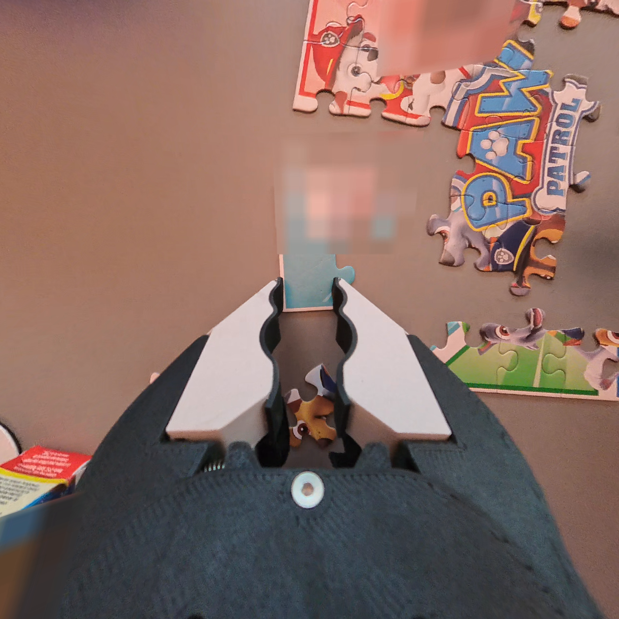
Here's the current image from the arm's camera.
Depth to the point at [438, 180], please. Maybe 15.3 centimetres.
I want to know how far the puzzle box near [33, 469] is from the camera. I'd estimate 14.1 centimetres.
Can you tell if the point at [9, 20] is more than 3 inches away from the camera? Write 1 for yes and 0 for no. 1
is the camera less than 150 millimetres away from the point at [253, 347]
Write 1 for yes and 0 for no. 1
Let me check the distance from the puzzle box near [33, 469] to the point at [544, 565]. Around 21.8 centimetres, point to point.
